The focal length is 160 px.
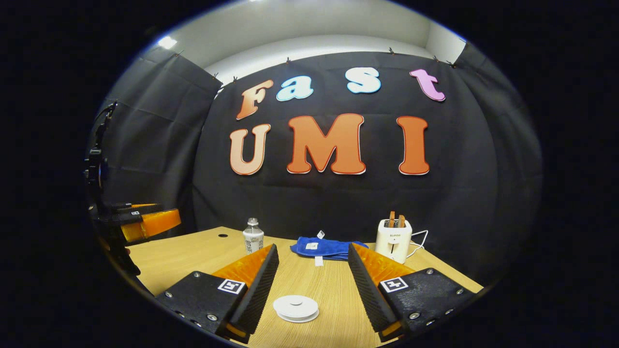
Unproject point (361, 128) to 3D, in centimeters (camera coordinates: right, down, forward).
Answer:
(23.0, -25.0, 63.4)

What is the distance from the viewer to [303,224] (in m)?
0.713

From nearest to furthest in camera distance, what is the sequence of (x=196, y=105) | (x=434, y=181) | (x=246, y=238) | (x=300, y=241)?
(x=246, y=238), (x=434, y=181), (x=300, y=241), (x=196, y=105)

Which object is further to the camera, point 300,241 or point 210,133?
point 210,133

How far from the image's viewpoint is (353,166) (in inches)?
25.30

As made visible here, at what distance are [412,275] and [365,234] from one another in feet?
2.090

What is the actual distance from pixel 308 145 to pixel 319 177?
0.179 metres

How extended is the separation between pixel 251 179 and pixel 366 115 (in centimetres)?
69.1

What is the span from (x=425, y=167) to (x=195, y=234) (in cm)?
118.8

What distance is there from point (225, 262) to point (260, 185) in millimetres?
475

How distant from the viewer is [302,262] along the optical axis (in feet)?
1.626

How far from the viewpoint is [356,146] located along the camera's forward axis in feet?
2.103

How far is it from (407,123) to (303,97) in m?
0.569

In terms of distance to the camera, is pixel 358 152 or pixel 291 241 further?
pixel 291 241

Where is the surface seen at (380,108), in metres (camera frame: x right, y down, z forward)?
(0.330, -0.371, 0.606)

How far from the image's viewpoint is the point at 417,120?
1.746 ft

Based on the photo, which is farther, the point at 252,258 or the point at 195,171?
the point at 195,171

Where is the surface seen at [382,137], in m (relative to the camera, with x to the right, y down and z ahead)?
(0.313, -0.197, 0.599)

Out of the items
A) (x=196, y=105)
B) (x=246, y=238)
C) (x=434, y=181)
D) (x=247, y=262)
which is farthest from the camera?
(x=196, y=105)

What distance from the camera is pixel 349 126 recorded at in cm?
65.5

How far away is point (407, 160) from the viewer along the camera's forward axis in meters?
0.554

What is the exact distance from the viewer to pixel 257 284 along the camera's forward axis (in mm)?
73

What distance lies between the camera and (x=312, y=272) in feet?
1.366
